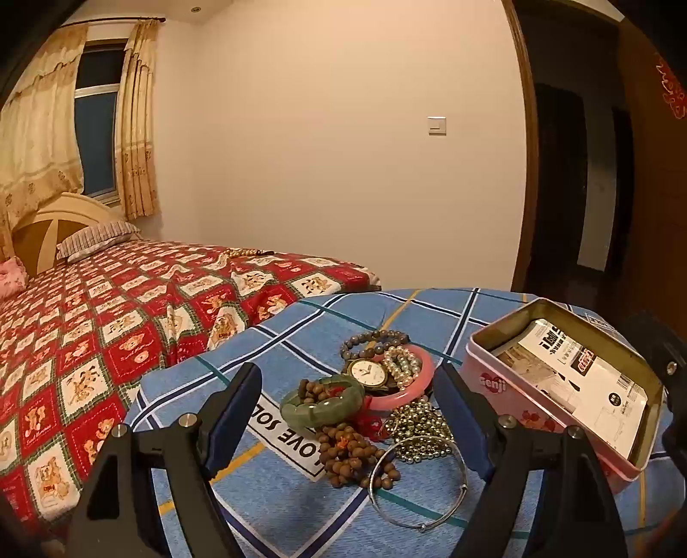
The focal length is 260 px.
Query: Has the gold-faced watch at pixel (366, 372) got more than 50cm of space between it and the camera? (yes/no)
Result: no
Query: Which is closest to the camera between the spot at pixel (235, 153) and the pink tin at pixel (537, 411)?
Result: Pretty sure it's the pink tin at pixel (537, 411).
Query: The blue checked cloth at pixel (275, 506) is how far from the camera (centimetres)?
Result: It's about 11.8cm away.
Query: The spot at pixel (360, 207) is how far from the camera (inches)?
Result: Roughly 53.4in.
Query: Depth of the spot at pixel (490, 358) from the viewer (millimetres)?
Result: I'd estimate 182mm.
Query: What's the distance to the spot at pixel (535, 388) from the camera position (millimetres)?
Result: 142mm from the camera.
